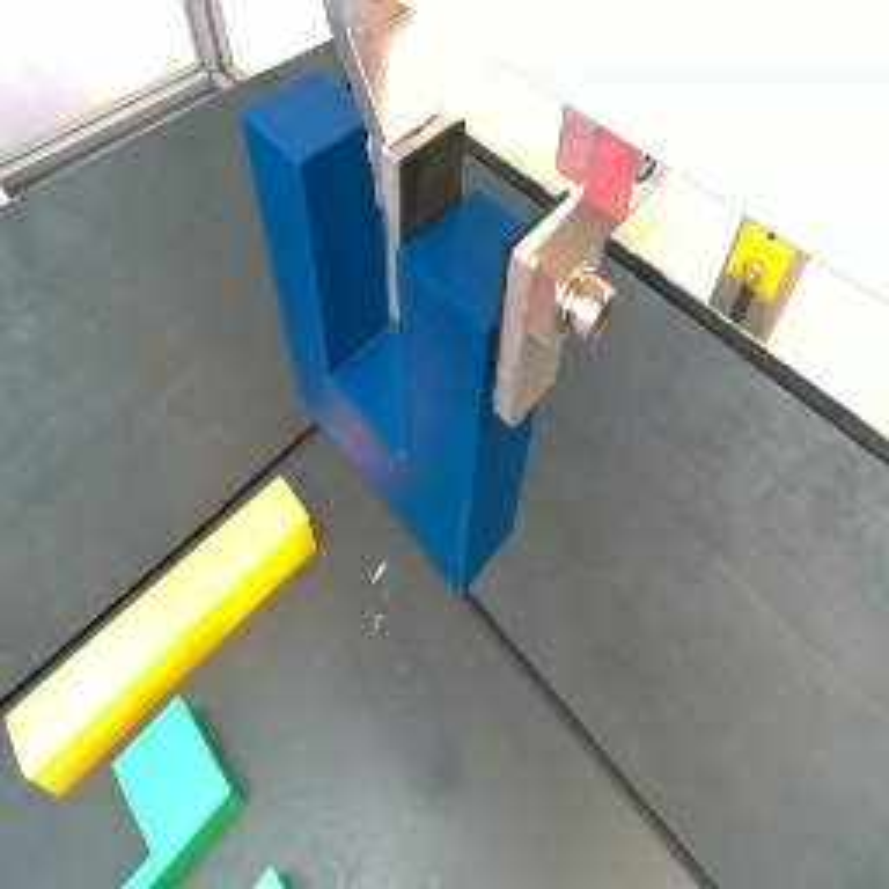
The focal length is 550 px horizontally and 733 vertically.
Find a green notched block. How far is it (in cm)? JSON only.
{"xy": [182, 796], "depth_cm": 31.5}
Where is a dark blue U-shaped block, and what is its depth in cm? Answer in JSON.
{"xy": [408, 404], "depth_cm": 17.2}
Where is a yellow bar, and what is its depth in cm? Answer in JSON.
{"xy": [126, 668], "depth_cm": 34.2}
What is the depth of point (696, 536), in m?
0.32
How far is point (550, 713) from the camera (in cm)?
36.8
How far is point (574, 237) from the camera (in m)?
0.12
